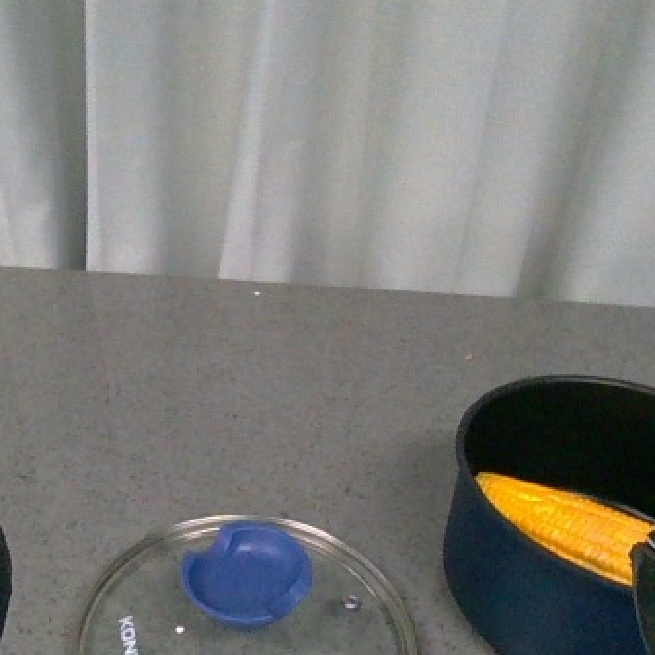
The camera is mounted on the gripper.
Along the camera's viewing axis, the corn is 385 mm out.
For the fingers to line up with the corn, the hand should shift 163 mm to the right.
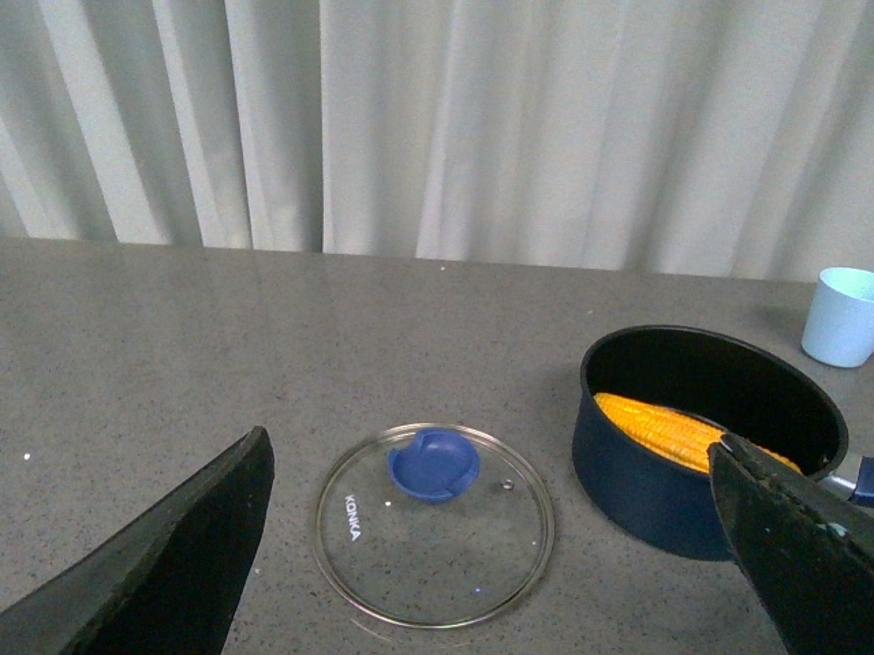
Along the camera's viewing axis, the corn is 372 mm out.
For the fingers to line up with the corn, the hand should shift 156 mm to the right.
